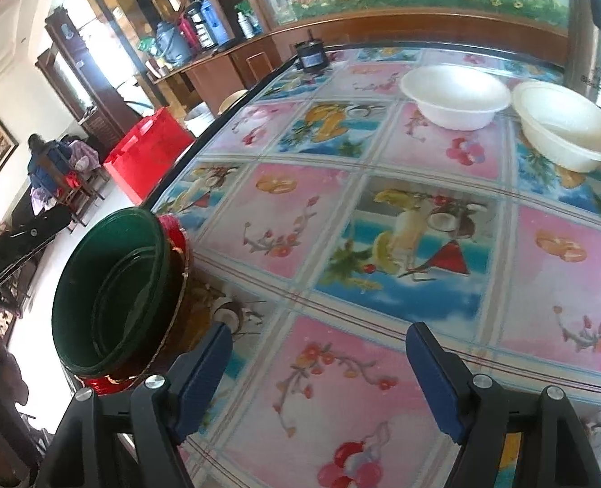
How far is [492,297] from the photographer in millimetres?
156

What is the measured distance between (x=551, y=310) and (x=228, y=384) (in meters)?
0.249

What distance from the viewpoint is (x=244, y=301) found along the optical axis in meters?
0.228

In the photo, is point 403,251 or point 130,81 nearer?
point 403,251

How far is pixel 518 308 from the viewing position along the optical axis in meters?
0.144

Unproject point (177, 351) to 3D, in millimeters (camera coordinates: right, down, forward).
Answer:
(-114, 97, 224)

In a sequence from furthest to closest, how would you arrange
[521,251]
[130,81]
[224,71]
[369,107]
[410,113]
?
[130,81] → [224,71] → [369,107] → [410,113] → [521,251]

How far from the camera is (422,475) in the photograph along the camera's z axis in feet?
0.362

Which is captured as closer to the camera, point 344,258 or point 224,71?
point 344,258

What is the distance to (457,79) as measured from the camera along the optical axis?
0.865 feet

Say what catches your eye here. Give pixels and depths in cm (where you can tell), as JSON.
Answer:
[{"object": "person", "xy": [47, 163]}, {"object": "green bowl", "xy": [110, 288], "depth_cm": 27.2}, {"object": "cream bowl", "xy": [566, 126]}, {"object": "steel urn", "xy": [592, 37]}, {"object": "bright fruit-print cloth", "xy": [411, 239], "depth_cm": 20.6}, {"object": "red dish", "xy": [177, 239], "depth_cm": 23.7}]

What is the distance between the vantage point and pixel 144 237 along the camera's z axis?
0.269 metres

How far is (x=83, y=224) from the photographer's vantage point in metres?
2.420

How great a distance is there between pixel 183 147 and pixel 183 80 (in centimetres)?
154.3

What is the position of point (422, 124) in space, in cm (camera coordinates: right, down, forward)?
(14.0, -14.0, 27.9)

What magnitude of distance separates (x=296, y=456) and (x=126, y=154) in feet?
2.274

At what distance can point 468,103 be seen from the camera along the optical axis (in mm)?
264

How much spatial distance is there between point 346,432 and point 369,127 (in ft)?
1.014
